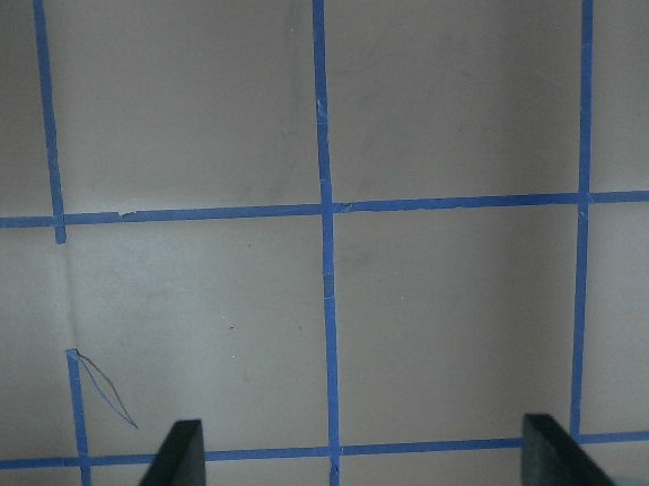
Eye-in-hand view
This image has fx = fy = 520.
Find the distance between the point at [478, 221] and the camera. 48.6 centimeters
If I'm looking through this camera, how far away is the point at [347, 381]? 50.6 centimeters
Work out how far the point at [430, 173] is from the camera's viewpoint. 47.8 centimeters
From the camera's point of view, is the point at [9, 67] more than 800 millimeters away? no
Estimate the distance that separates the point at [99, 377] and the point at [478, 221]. 38.6 centimeters
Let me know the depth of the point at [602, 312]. 50.1 centimeters
